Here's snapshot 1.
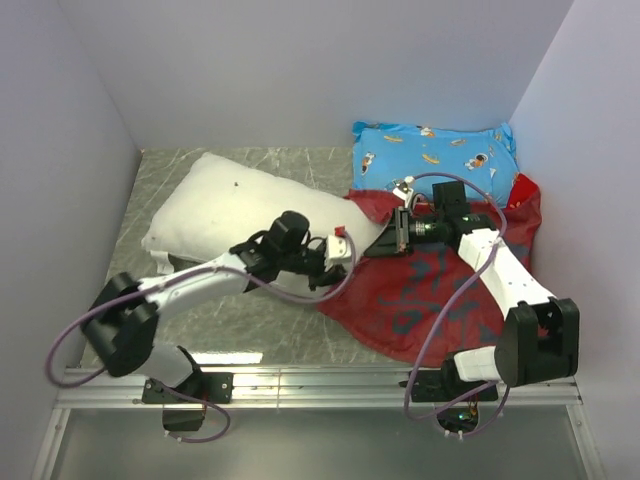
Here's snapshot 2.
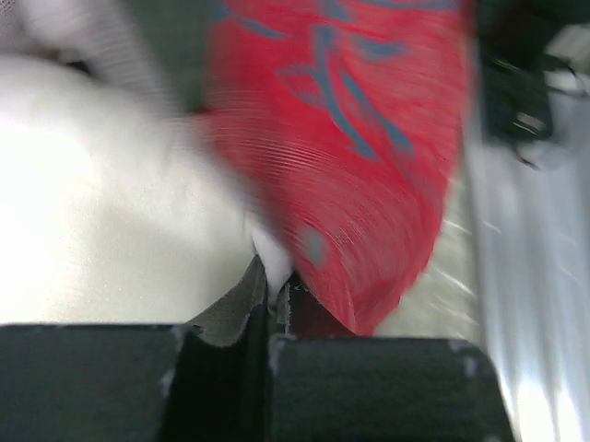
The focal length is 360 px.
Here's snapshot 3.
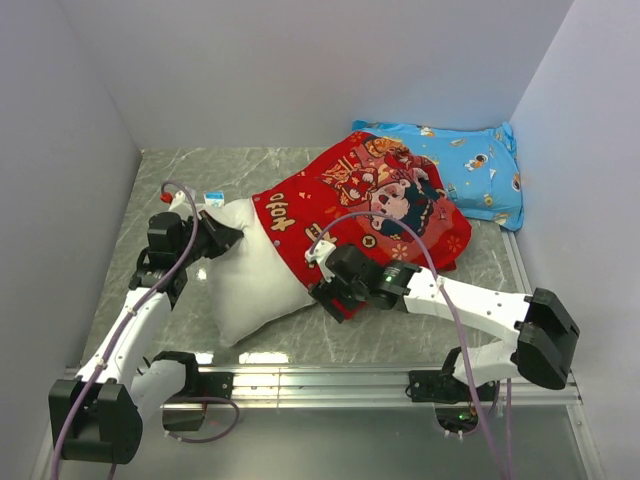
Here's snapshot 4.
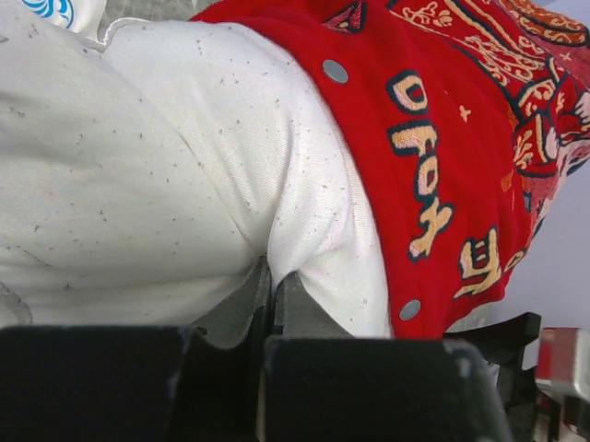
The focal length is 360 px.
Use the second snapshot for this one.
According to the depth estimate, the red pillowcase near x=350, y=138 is 298mm from the camera.
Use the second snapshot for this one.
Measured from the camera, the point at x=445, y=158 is 315mm away.
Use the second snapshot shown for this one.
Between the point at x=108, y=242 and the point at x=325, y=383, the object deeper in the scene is the point at x=108, y=242.
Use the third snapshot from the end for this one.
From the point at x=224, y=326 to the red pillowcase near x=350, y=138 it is 245mm.
